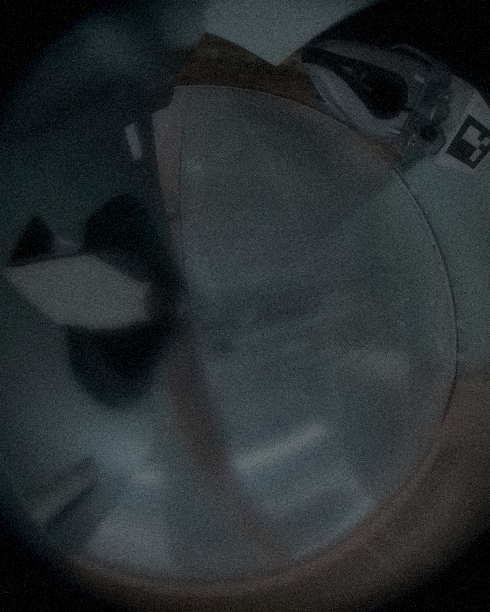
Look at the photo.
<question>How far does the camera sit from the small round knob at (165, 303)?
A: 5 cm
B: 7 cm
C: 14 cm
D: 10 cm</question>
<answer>D: 10 cm</answer>
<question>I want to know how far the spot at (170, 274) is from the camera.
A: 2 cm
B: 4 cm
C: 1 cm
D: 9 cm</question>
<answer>D: 9 cm</answer>
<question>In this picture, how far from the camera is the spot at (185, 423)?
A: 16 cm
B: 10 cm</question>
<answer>B: 10 cm</answer>
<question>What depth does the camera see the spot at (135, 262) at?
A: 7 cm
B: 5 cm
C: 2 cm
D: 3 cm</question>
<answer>A: 7 cm</answer>
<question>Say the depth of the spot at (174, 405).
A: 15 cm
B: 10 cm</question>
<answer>B: 10 cm</answer>
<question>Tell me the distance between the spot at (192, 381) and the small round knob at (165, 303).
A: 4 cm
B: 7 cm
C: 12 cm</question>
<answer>B: 7 cm</answer>
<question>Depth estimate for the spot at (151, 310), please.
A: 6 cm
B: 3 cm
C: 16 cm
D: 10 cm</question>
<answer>D: 10 cm</answer>
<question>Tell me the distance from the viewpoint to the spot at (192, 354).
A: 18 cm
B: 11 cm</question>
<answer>B: 11 cm</answer>
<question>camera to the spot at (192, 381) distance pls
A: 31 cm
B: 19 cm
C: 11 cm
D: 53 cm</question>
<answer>C: 11 cm</answer>
